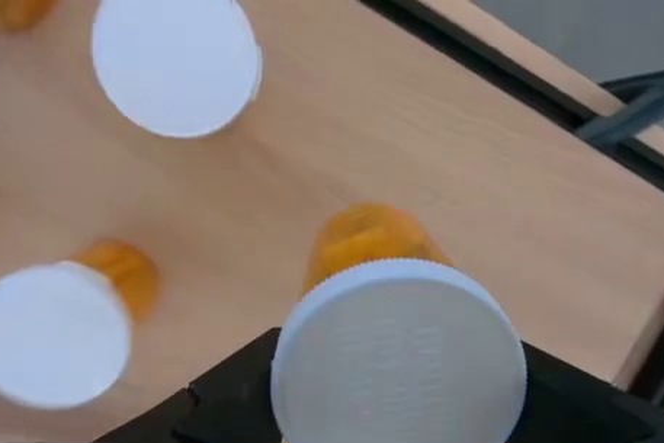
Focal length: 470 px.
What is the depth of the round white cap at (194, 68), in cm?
13.1
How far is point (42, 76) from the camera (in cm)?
18.7
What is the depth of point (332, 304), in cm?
7.4
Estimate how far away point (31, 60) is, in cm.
18.5
